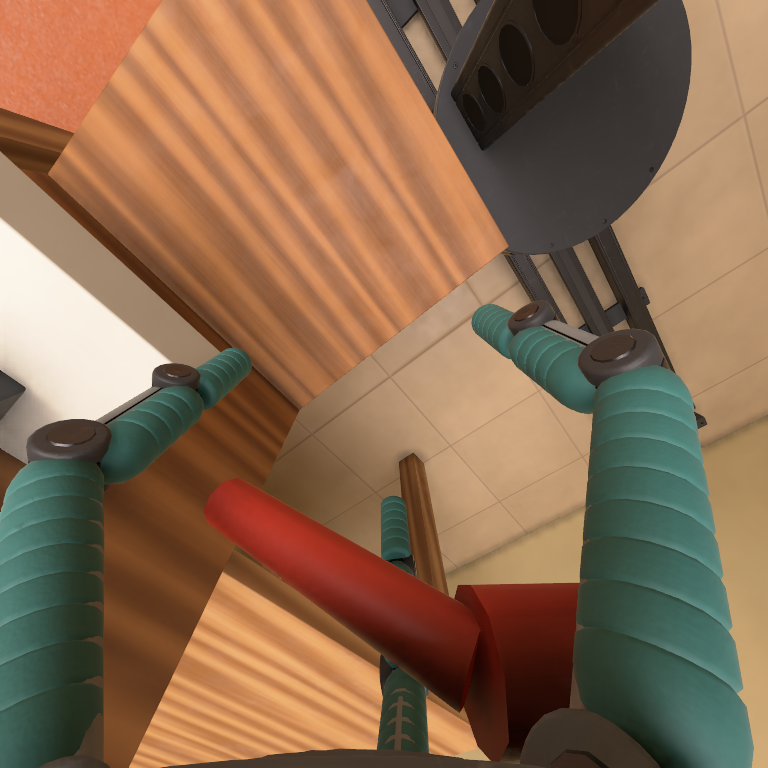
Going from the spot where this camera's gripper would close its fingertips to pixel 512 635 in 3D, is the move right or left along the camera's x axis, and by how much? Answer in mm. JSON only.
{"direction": "right", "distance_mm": 29}

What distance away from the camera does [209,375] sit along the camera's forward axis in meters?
0.12

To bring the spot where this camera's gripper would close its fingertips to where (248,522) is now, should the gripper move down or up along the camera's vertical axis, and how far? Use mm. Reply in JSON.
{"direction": "down", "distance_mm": 27}

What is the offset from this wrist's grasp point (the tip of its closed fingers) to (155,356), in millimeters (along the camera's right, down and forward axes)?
(-127, -27, 13)

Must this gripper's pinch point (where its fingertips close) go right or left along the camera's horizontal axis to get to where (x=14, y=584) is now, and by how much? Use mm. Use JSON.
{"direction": "left", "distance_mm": 55}

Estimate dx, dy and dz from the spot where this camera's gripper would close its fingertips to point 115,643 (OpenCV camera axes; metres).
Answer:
(-0.164, 0.154, 0.030)

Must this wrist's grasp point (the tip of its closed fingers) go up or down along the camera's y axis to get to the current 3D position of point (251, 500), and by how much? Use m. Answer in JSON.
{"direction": "down", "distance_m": 0.023}

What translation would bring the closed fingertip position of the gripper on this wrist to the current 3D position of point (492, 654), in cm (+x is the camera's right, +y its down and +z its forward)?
(2.5, 3.6, -11.3)

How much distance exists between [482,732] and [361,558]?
36 millimetres

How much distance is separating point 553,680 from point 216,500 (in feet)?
0.29

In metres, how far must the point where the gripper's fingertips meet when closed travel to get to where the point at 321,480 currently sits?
1.13

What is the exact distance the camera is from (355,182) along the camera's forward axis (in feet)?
1.29

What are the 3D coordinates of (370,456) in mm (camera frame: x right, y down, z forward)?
(-51, 273, 1161)

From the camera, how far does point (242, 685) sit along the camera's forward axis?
0.44m

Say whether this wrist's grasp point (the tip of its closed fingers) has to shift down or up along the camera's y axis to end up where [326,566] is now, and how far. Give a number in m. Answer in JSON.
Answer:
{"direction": "down", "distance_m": 0.031}

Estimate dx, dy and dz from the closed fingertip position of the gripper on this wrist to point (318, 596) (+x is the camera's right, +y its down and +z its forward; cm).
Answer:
(-0.9, 3.7, -9.6)

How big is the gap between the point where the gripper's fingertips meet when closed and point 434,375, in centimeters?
87.4

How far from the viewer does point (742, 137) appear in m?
0.76

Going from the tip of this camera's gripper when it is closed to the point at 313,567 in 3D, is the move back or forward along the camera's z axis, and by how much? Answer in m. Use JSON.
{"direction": "back", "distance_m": 0.094}
